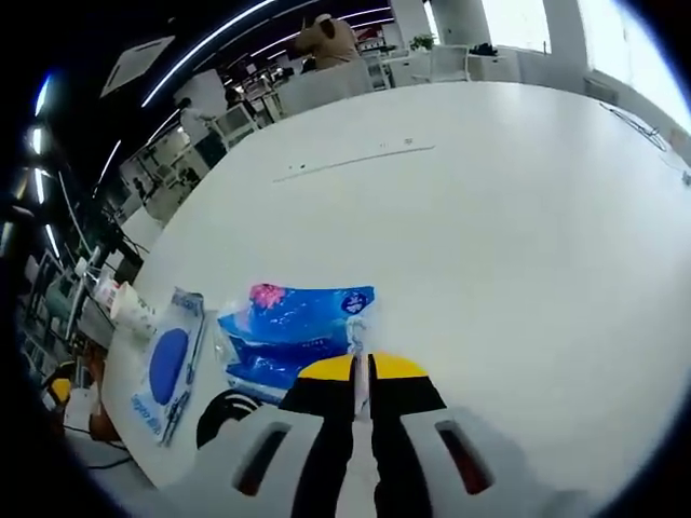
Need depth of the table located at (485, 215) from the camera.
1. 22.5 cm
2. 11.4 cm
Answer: 1. 22.5 cm
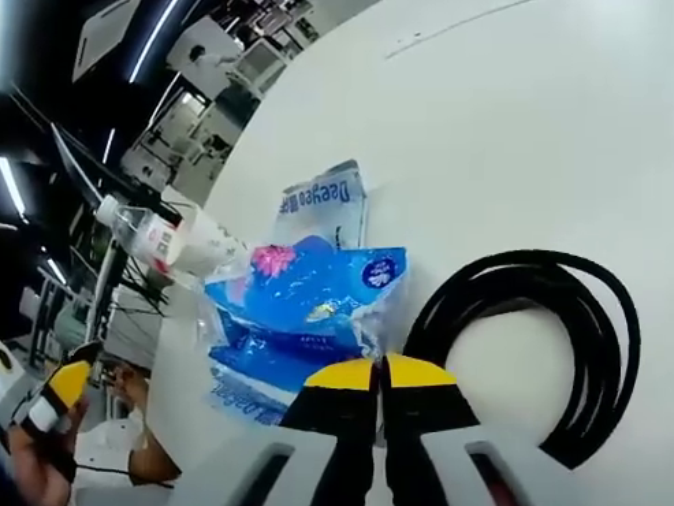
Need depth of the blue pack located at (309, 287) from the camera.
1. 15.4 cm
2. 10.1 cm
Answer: 1. 15.4 cm
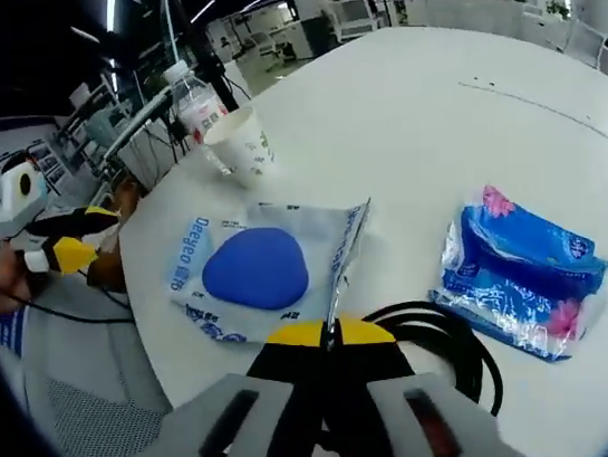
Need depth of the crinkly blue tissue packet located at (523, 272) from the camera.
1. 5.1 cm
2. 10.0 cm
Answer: 2. 10.0 cm
